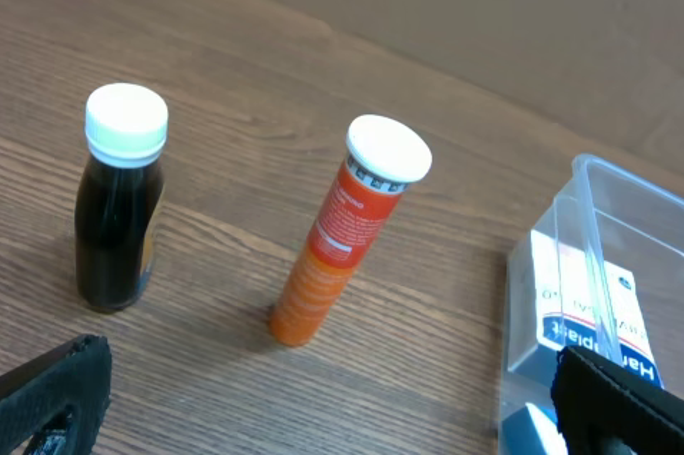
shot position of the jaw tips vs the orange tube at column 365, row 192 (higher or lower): lower
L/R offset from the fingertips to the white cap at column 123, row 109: left: 8 cm
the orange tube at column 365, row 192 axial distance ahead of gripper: 8 cm
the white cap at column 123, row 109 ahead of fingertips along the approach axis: 10 cm
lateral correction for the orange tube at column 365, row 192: right
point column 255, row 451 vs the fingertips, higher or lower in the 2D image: lower
